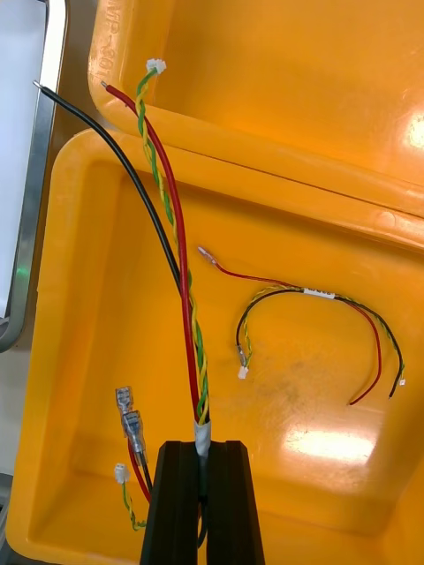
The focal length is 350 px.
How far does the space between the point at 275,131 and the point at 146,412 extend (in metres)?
0.240

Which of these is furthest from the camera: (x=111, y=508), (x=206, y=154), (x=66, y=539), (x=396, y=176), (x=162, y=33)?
(x=111, y=508)

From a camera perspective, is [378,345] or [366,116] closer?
[366,116]

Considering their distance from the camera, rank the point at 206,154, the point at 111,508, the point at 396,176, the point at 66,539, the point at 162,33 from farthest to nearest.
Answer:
1. the point at 111,508
2. the point at 66,539
3. the point at 396,176
4. the point at 162,33
5. the point at 206,154

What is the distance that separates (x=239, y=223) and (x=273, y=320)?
78 mm

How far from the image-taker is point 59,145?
23.4cm

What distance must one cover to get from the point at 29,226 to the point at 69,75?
0.101 m

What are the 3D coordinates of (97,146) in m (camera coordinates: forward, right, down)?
(0.170, -0.052, -0.066)

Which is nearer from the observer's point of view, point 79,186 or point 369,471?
point 79,186

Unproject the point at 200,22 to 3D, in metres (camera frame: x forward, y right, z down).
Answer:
(0.210, -0.002, -0.159)

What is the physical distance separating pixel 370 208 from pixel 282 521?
300 mm

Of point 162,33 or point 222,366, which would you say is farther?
point 222,366

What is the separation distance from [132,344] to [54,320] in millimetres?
87

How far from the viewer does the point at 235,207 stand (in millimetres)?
242

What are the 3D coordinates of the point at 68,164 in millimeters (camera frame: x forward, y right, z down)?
(172, -68, -58)

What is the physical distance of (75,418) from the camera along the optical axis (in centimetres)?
29.3

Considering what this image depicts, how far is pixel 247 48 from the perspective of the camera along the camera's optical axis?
0.703ft

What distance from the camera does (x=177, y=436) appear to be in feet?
0.985

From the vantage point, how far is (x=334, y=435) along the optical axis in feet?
0.981

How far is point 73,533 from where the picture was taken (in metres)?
0.266

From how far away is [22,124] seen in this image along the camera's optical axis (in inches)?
8.98

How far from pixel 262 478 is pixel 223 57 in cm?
33.5

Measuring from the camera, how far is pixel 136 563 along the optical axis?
261 mm
